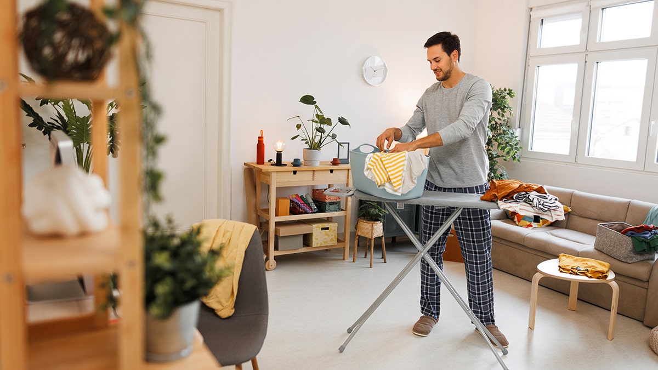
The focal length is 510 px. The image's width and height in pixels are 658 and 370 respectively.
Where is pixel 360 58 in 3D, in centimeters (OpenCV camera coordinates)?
(32, -126, 514)

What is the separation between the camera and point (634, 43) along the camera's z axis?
4.60m

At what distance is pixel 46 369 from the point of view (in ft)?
3.20

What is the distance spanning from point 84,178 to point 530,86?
17.6 feet

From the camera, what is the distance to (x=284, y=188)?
4.81 metres

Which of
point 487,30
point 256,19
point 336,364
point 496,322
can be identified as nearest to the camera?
point 336,364

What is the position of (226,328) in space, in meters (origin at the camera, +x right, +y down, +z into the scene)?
(-0.41, 0.57, 2.03)

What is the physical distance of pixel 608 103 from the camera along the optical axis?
4.85 meters

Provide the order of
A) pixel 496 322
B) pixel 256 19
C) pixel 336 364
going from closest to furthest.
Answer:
1. pixel 336 364
2. pixel 496 322
3. pixel 256 19

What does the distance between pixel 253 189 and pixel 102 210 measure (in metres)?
3.67

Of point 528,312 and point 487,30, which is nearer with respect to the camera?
point 528,312

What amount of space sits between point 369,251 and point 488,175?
4.66 ft

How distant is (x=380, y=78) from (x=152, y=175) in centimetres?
460

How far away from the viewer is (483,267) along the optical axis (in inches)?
118

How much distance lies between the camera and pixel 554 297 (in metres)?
3.87

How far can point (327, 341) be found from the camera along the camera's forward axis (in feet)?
9.80

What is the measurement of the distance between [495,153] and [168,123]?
10.8 feet

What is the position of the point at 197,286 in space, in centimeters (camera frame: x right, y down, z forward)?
(-26, 20, 100)

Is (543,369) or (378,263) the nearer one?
(543,369)

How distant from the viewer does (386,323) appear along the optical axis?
3289 millimetres

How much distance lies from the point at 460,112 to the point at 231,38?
7.78 ft

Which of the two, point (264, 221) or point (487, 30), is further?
point (487, 30)

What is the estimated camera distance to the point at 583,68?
4.99m
